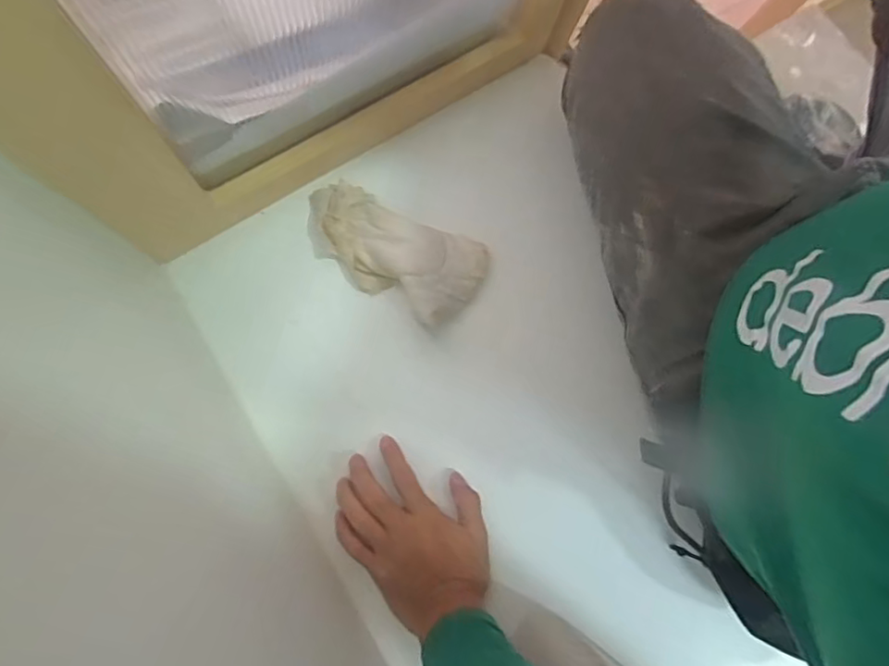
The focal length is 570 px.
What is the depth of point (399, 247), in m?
0.586
